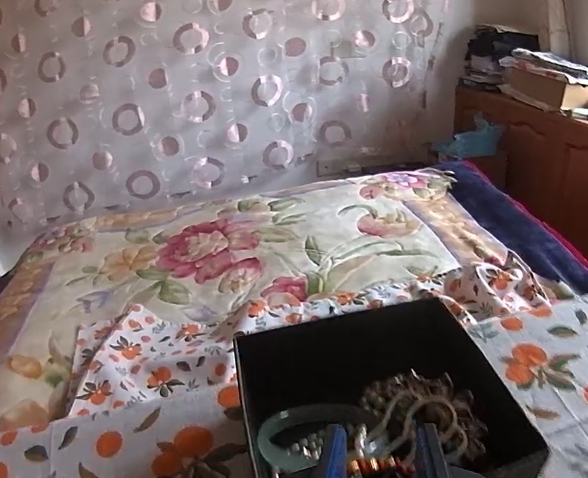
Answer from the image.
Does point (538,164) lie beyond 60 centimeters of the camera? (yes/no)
yes
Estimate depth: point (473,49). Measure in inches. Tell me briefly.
Point (473,49) lies at roughly 76 inches from the camera.
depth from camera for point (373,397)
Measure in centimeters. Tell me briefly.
Point (373,397) is at a depth of 24 centimeters.
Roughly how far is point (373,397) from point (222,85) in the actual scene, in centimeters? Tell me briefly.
The distance separating point (373,397) and point (222,85) is roughly 185 centimeters.
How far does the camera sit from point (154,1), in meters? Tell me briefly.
Seen from the camera, point (154,1) lies at a depth of 1.62 meters.
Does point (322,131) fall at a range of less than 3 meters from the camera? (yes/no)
yes
